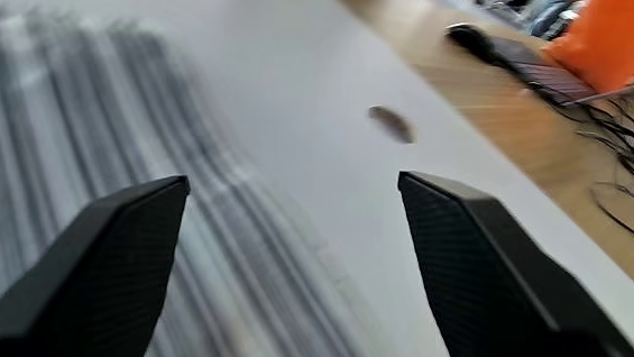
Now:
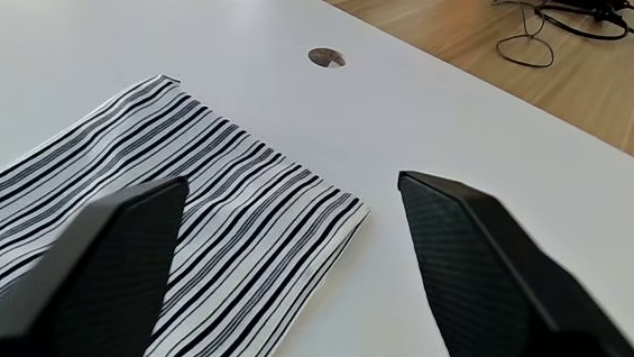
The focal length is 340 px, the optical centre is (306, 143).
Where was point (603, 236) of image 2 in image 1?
out of view
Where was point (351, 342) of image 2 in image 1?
out of view
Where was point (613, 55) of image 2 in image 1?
out of view
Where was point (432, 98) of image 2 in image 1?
hidden
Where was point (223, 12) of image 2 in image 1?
[278, 21]
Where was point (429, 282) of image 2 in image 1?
on the gripper
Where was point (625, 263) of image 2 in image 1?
out of view
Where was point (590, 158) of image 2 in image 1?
out of view
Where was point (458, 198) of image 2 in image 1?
on the gripper
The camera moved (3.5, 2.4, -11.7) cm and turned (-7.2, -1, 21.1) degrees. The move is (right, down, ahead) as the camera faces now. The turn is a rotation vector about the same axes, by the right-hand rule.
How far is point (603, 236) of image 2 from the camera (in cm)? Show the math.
In image 1: out of view, so can't triangulate
Depth ≈ 25.8 cm
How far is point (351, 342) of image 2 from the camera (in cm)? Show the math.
In image 1: out of view, so can't triangulate
Depth ≈ 19.0 cm
